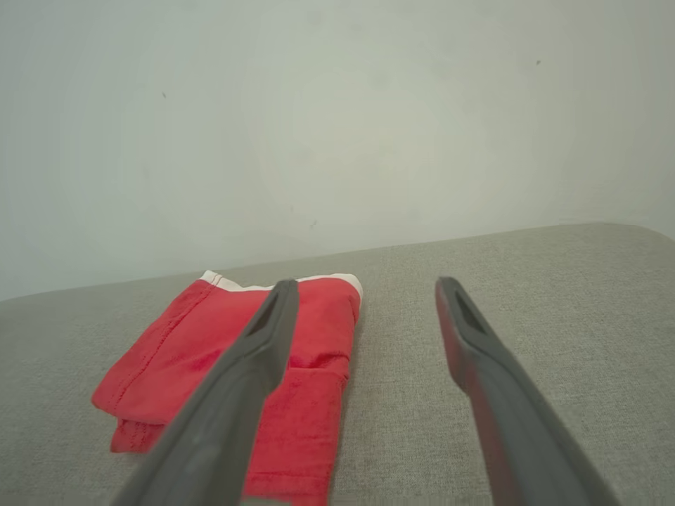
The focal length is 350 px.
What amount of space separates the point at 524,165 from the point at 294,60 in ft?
1.292

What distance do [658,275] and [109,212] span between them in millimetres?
829

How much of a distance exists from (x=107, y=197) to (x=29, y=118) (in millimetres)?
171

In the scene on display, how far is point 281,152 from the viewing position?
593mm

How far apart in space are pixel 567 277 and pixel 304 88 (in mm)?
457

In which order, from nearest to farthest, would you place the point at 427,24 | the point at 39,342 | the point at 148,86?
1. the point at 39,342
2. the point at 427,24
3. the point at 148,86

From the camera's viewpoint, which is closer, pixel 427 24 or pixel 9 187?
pixel 427 24

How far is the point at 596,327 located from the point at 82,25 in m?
0.781

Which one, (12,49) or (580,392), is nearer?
(580,392)

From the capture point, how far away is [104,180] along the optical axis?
0.661 metres

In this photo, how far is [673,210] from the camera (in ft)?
1.706

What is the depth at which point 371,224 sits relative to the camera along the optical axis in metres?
0.614

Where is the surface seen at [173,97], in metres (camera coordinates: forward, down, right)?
(0.588, -0.245, -0.256)

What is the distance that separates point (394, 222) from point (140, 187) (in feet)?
1.483

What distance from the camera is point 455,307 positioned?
0.092m

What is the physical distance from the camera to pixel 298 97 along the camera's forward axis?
0.558 metres

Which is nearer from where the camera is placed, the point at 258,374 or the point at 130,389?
the point at 258,374

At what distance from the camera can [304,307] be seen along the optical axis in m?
0.260

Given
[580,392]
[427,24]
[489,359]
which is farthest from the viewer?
[427,24]

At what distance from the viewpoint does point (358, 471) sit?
0.606 feet

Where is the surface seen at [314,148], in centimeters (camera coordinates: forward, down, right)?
(58.2, -17.0, -3.4)

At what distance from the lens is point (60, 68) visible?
1.966 ft

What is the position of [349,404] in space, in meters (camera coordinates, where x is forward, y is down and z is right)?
(0.225, 0.102, 0.008)
